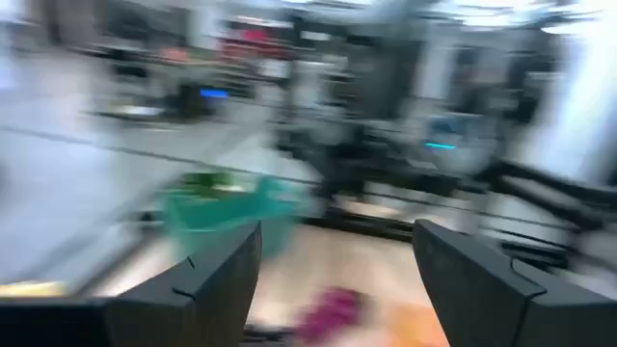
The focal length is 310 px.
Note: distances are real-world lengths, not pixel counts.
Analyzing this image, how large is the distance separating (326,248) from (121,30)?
463.6 centimetres

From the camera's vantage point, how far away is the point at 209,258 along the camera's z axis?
7.4 centimetres

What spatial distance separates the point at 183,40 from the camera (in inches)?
157.20

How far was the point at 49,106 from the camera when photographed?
4.44 meters

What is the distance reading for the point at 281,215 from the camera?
0.64m

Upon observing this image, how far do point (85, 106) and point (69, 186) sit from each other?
6.814 ft

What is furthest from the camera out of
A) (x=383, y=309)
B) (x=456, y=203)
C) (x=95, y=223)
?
(x=95, y=223)

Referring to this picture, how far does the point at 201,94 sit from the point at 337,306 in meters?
4.20

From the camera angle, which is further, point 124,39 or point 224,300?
point 124,39

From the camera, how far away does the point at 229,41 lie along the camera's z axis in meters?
3.93

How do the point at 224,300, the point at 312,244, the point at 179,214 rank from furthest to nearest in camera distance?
the point at 312,244 → the point at 179,214 → the point at 224,300

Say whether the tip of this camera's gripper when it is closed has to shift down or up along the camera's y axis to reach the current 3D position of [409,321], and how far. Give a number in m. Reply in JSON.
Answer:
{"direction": "down", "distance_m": 0.223}

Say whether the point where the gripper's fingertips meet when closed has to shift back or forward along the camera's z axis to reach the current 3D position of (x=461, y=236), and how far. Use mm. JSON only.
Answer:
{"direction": "back", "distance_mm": 21}

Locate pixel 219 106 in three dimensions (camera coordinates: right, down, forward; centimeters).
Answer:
(-124.8, -95.0, 423.8)

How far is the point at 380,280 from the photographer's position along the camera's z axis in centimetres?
65.4

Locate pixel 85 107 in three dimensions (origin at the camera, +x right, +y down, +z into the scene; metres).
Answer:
(-3.139, -0.958, 4.292)

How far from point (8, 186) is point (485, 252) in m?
3.69

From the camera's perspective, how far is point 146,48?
406.9cm

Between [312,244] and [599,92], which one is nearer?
[312,244]

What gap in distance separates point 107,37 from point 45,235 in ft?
10.19

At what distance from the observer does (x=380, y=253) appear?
29.12 inches

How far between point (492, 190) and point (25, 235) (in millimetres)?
2774

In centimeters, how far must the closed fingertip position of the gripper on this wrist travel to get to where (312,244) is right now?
65.6

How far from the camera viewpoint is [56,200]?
8.313 ft

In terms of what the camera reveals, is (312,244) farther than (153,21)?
No

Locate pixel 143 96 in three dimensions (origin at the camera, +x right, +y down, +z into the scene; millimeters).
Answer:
(-2316, -1096, 4274)

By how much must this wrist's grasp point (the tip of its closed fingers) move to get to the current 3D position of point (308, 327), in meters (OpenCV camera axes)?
(-0.013, 0.217, 0.376)
